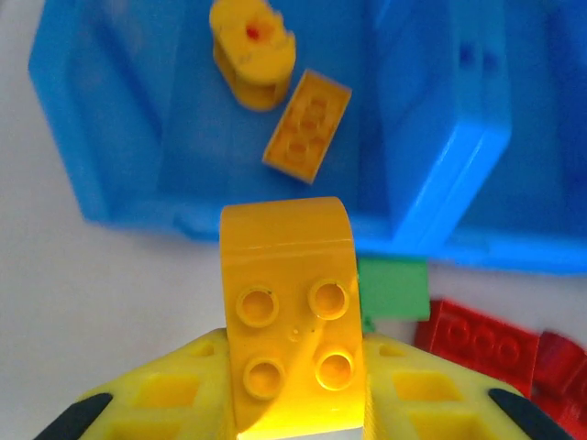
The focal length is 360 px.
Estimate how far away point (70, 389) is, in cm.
19.0
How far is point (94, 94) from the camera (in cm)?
13.4
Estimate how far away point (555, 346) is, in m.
0.218
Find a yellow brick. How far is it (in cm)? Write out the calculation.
Location: (286, 251)
Endpoints: (227, 323), (359, 313)
Apparent size = √((359 - 227)² + (323 - 313)²) = 132 px
Real size ≈ 2.9 cm
Depth = focal length × real size / apparent size = 360 × 2.9 / 132 = 7.9 cm
